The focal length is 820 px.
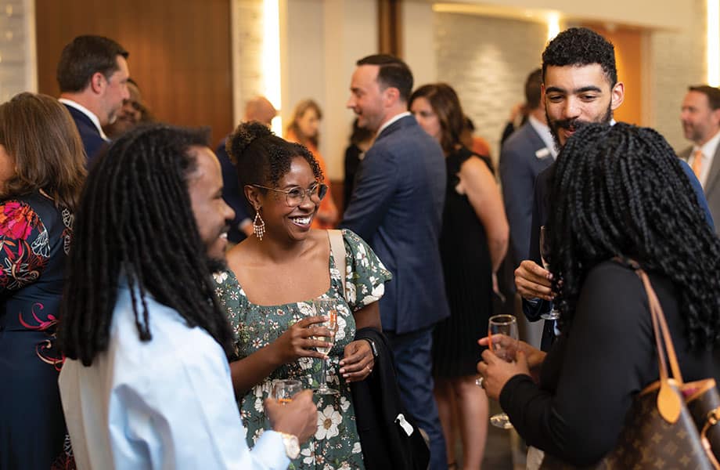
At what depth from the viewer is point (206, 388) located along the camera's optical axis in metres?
1.45

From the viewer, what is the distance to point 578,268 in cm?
162

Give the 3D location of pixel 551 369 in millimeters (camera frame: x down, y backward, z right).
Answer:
(270, -1652, 386)

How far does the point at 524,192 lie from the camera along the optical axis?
12.9ft

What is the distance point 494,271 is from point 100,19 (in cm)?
379

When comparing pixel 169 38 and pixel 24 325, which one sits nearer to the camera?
pixel 24 325

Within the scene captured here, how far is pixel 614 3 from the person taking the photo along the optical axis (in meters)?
9.28

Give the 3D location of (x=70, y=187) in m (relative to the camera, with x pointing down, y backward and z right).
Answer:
(-0.14, -2.40, -0.85)

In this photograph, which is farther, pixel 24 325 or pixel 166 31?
pixel 166 31

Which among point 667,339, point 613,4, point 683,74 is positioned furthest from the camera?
point 683,74

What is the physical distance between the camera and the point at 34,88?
595 cm

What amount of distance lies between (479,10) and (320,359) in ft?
22.3

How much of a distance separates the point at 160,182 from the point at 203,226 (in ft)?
0.38

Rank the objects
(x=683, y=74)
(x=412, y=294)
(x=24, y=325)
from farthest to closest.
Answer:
(x=683, y=74), (x=412, y=294), (x=24, y=325)

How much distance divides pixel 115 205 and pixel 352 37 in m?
5.86

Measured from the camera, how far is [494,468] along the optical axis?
13.7 feet

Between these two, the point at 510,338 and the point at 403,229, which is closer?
the point at 510,338

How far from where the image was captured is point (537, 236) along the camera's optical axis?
243 centimetres

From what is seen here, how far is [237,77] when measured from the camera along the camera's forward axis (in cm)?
701

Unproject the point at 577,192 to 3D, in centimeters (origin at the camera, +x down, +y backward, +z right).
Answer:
(-8, -159, 42)

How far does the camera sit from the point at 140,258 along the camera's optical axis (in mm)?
1518

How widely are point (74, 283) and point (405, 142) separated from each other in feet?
7.52

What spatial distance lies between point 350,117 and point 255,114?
2.57m
